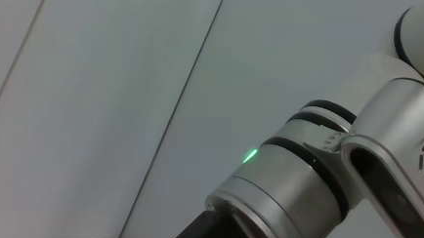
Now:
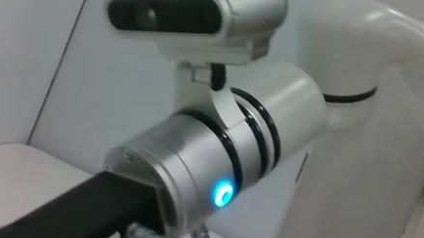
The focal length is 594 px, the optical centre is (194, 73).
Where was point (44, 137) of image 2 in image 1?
[133, 234]
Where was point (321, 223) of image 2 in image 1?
out of view
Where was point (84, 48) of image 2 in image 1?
[175, 147]
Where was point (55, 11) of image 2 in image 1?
[150, 112]
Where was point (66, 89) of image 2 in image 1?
[157, 187]
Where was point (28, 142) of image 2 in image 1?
out of view
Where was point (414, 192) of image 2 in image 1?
out of view
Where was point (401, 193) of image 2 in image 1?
out of view
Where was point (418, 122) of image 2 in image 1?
out of view
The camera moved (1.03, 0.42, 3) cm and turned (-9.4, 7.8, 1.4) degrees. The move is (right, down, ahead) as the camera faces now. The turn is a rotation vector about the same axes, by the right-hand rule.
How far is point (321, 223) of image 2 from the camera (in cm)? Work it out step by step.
In image 1: out of view, so can't triangulate
Depth ≈ 185.4 cm
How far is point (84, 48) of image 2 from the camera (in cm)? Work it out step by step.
In image 1: (175, 147)
Lens distortion: small
With the camera's turn undone = (175, 147) rotated by (9.4, -7.8, -1.4) degrees = (94, 51)
Shift in x = 94 − 84 = 10 px
Pixels from centre = 94 − 194 = -100 px
Depth = (focal length × move right − pixels from centre × move ahead) / shift = (594 × 1.03 − (-100) × 3) / 10 = (611.82 − (-300)) / 10 = 911.82 / 10 = 91.2 cm
